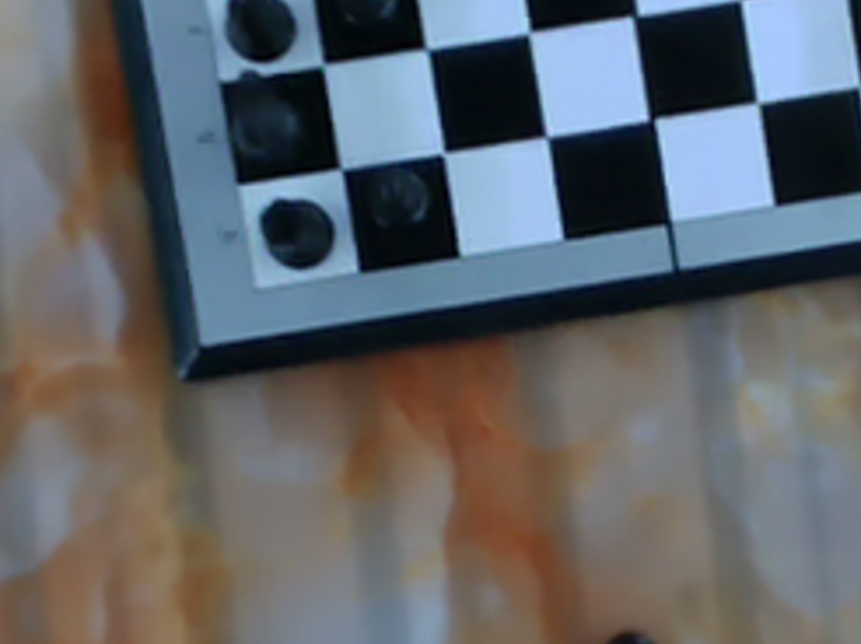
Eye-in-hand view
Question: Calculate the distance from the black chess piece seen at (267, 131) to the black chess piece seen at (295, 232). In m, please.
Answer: 0.023

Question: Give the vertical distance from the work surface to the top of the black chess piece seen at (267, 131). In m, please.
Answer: 0.021

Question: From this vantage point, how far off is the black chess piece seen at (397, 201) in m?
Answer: 0.328

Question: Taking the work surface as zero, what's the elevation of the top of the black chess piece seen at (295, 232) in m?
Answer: 0.026

